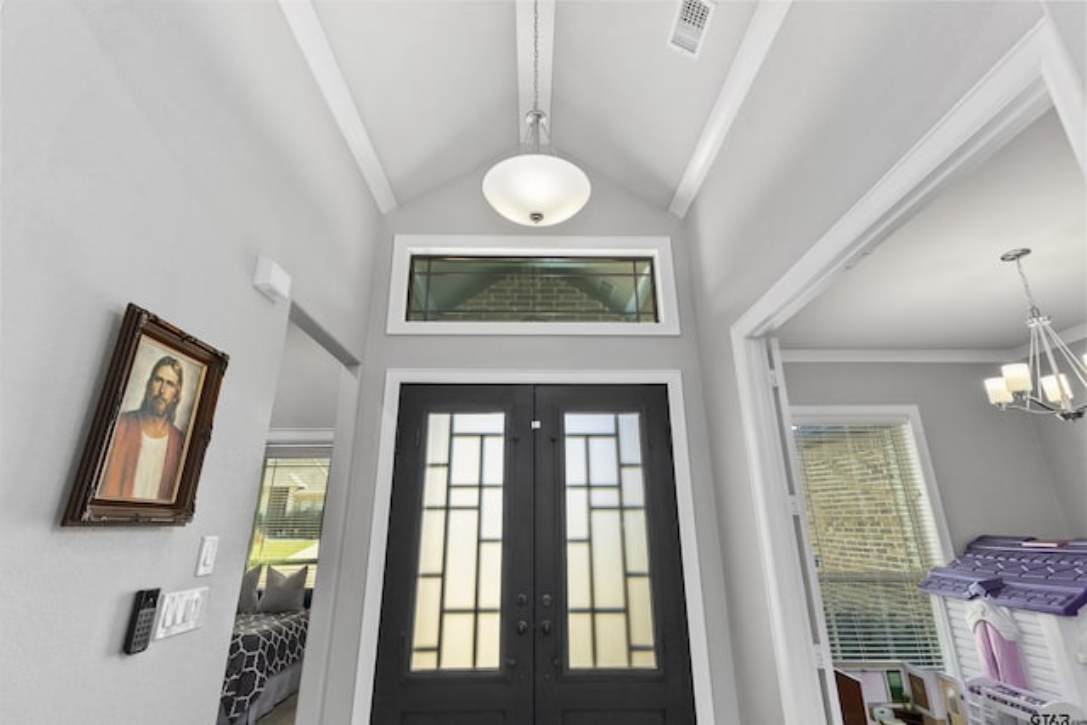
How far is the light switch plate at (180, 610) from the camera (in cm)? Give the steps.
Opposite edges: (153, 639), (207, 587)
Actual span ~ 21.3 cm
Span in pixels = sqrt((207 - 153)**2 + (639 - 587)**2) = 75 px
Focal length ~ 500 px
Depth = focal length * actual span / span in pixels = 500 * 21.3 / 75 = 142.0 cm
